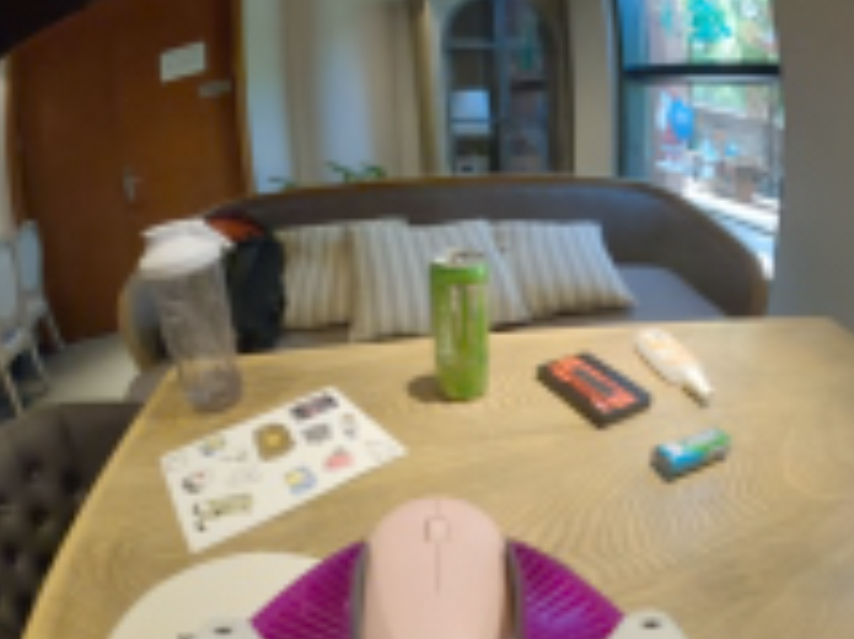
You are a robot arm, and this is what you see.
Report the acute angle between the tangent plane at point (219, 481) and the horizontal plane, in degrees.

1°

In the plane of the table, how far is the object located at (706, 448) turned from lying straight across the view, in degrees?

9°

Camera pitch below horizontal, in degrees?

23°

